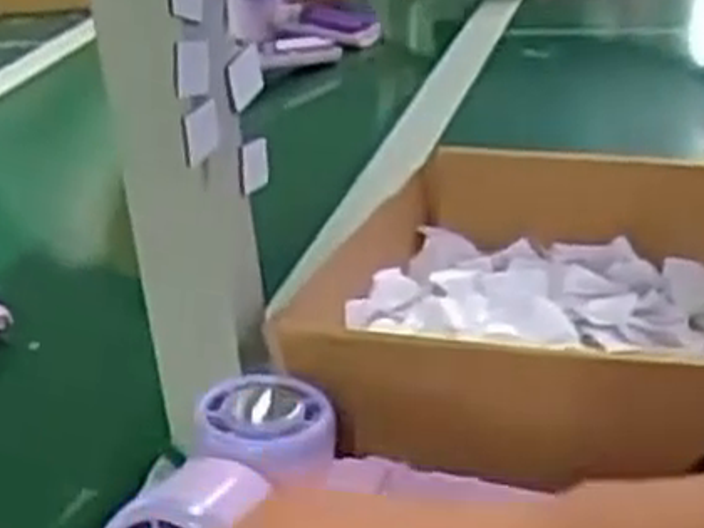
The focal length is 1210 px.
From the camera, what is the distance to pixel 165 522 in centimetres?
40.7

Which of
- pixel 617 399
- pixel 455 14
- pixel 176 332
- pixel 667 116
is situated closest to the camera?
pixel 617 399

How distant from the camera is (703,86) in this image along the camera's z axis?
3.510 feet

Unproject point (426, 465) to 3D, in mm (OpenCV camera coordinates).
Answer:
(30, 81, 485)

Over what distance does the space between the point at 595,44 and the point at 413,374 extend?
0.711 metres

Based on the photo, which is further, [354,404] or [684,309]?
[684,309]

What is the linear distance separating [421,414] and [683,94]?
67.6 cm

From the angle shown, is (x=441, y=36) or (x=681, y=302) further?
(x=441, y=36)

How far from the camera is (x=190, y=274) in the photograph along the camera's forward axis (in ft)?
1.780

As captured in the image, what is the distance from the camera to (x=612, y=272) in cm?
62.3

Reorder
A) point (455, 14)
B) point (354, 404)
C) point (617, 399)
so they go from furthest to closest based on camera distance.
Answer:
point (455, 14)
point (354, 404)
point (617, 399)

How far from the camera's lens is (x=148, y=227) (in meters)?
0.523

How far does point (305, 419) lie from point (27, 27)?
101.0 centimetres

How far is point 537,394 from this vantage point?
0.455 meters

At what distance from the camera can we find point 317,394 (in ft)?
1.603

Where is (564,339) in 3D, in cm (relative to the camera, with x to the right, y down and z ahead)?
(10.0, 3.6, 57.5)

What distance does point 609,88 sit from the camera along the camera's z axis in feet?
3.509

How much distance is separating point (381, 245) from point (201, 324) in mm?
121

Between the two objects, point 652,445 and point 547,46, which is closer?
point 652,445

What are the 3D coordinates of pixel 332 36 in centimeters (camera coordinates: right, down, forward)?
(-1.8, -21.1, 112.7)

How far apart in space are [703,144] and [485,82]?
195 millimetres

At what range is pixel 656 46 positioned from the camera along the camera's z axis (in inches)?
44.20

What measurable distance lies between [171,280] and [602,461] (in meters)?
0.207
